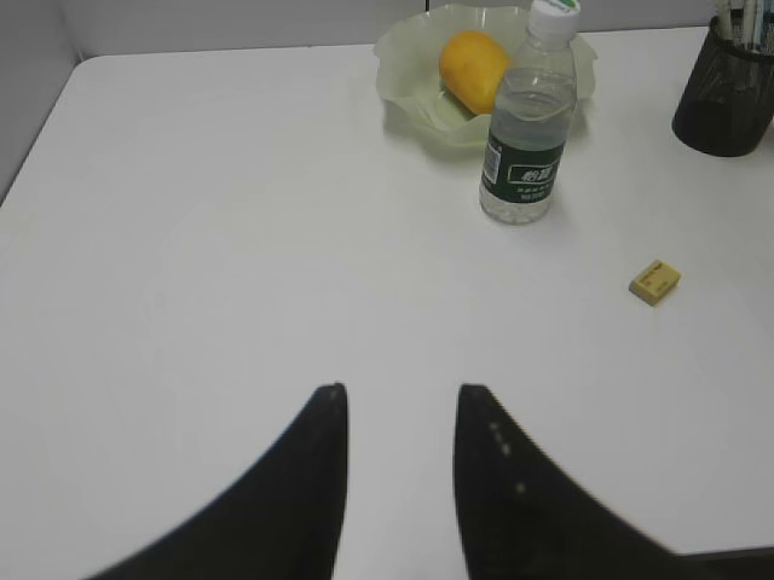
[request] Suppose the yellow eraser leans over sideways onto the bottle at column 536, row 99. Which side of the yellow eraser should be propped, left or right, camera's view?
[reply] left
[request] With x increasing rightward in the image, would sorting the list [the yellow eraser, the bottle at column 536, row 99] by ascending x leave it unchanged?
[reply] no
